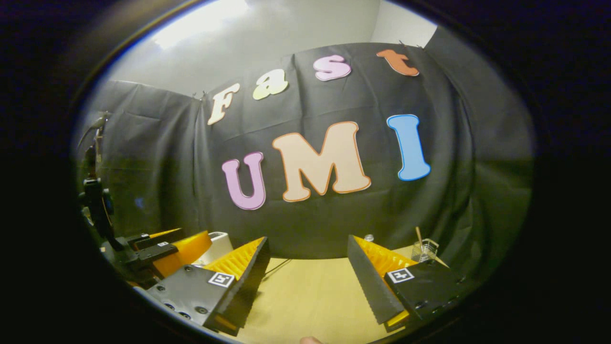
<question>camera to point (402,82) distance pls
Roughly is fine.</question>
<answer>about 50 centimeters</answer>
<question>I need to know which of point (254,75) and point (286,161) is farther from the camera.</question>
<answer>point (254,75)</answer>
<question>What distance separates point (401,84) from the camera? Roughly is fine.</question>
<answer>about 51 centimeters</answer>
